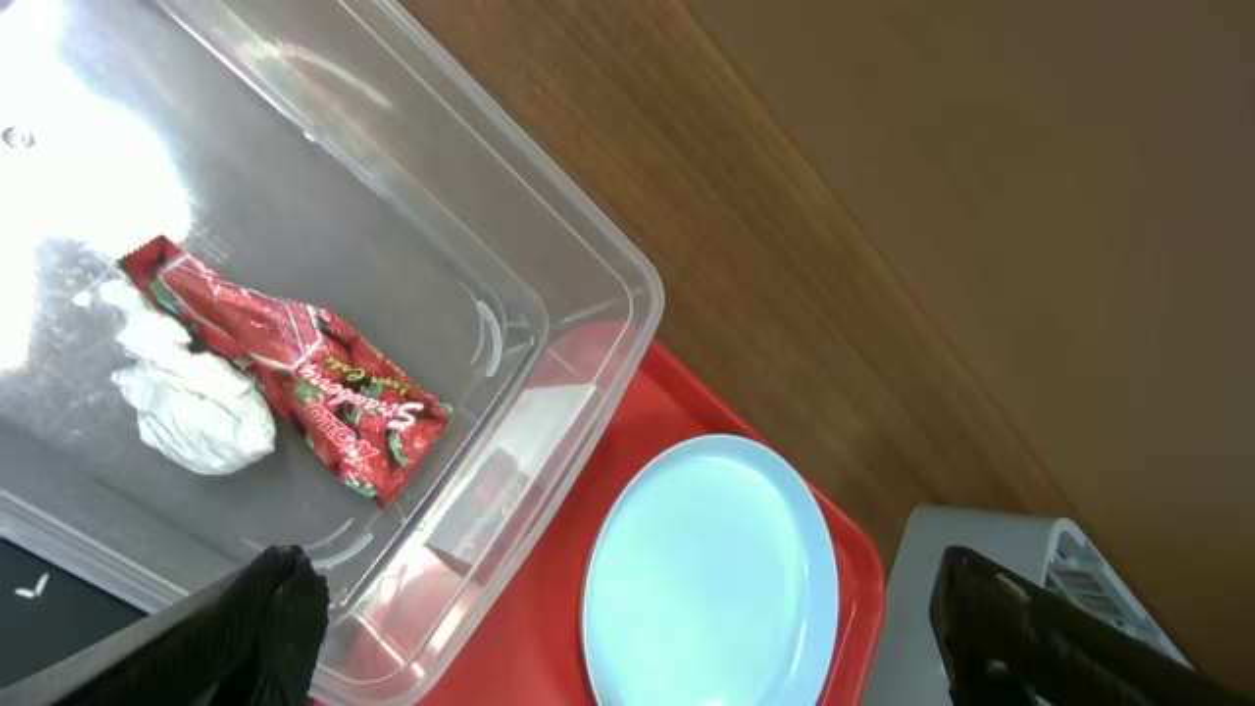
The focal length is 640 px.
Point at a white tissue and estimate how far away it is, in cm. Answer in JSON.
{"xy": [206, 422], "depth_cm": 22.4}
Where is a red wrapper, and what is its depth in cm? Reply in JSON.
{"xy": [338, 391], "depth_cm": 26.9}
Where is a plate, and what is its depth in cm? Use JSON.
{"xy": [708, 616], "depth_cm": 37.0}
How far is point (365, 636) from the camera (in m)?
0.252
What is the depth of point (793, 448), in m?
0.439
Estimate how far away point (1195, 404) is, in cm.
50.3
